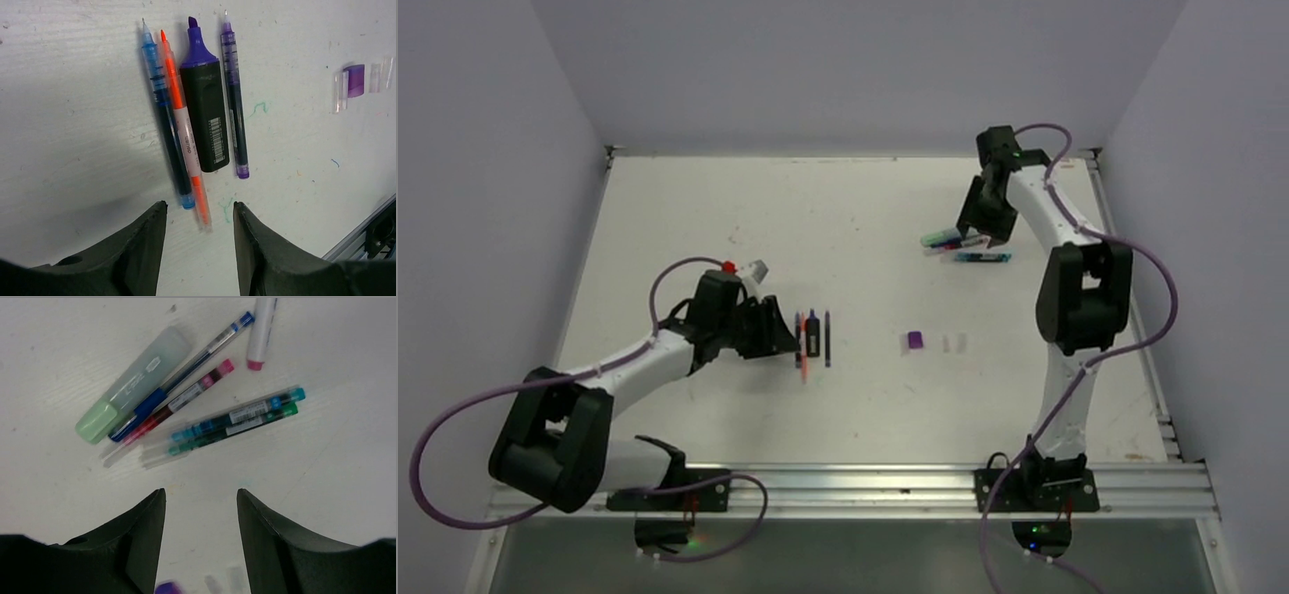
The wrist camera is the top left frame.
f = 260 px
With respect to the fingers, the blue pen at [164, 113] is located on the left.
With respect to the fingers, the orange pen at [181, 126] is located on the left.
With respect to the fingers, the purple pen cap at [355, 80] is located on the right.
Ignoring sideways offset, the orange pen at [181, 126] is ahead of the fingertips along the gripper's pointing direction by 4.8 cm.
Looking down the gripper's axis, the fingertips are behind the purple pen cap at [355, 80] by 16.7 cm.
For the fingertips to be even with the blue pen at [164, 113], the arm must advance 4.8 cm.
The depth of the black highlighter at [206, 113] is 17.0 cm.
